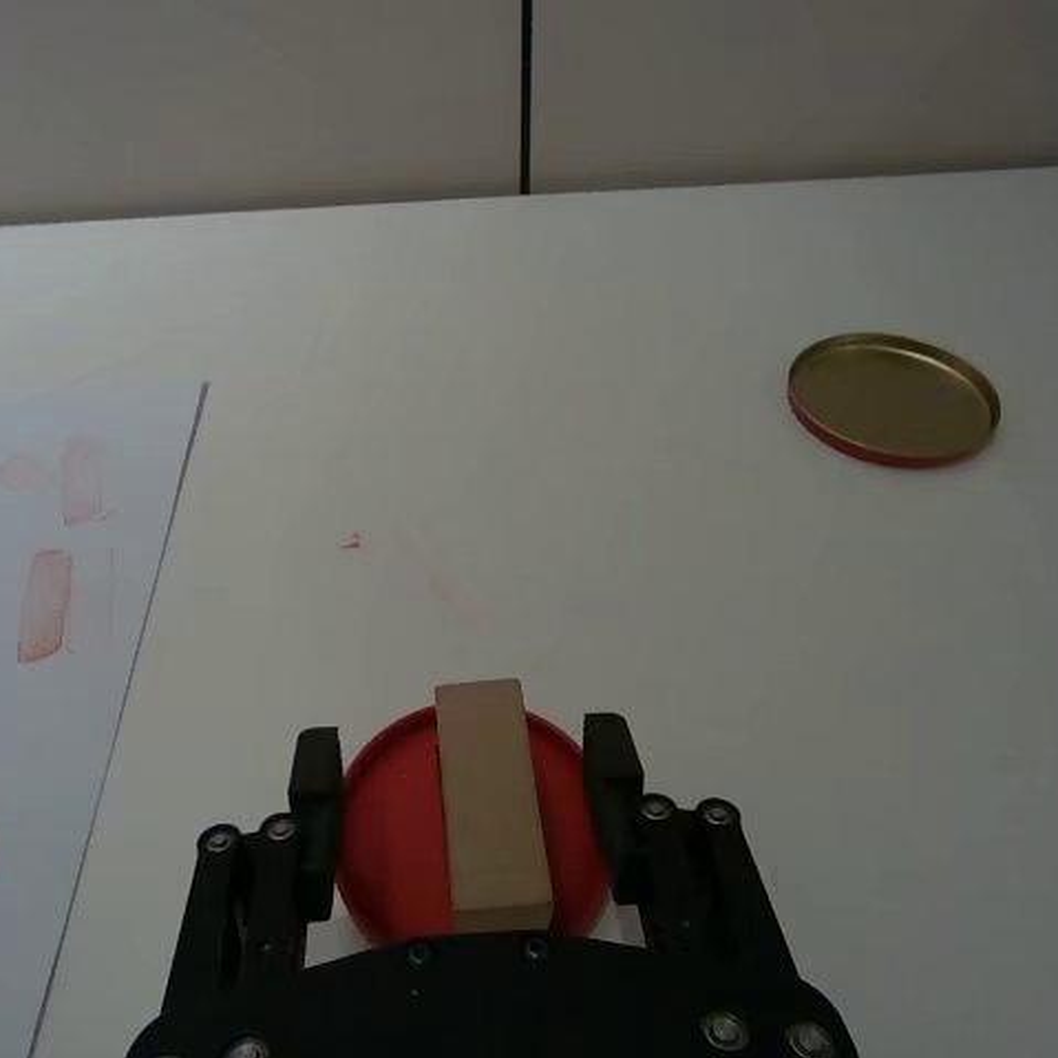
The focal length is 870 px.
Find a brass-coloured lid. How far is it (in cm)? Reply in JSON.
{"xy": [893, 396], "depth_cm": 28.6}
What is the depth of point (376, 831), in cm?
17.3
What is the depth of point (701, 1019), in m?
0.100
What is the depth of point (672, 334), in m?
0.314
